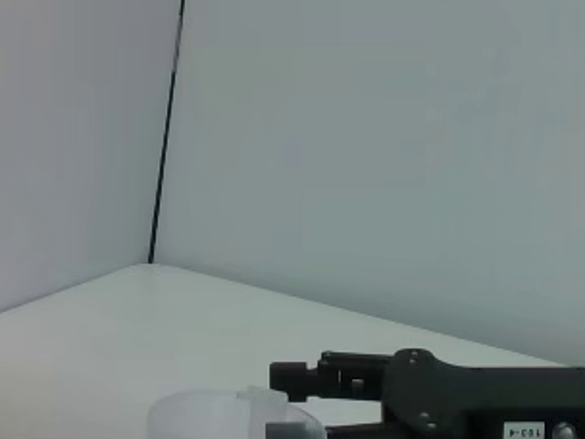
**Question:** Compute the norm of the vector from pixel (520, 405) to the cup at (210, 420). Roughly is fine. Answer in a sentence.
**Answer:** Taking depth into account, pixel (520, 405) and the cup at (210, 420) are 0.13 metres apart.

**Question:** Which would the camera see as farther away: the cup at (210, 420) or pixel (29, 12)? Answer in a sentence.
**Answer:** Out of the cup at (210, 420) and pixel (29, 12), the one further from the camera is pixel (29, 12).

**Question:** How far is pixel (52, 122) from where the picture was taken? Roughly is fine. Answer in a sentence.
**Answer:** The estimated depth of pixel (52, 122) from the camera is 0.79 metres.

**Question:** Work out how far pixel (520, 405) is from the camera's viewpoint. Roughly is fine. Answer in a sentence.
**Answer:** The image puts pixel (520, 405) at a depth of 0.50 metres.

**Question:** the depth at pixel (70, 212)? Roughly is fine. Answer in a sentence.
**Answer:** From where the picture was taken, pixel (70, 212) is about 0.84 metres away.

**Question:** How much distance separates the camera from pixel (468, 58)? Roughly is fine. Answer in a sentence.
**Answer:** Pixel (468, 58) sits 0.89 metres from the camera.

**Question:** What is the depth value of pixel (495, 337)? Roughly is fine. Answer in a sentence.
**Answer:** In this image, the depth of pixel (495, 337) is roughly 0.92 metres.

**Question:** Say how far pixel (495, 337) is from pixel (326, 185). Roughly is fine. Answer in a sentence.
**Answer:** The Euclidean distance from pixel (495, 337) to pixel (326, 185) measures 0.18 metres.

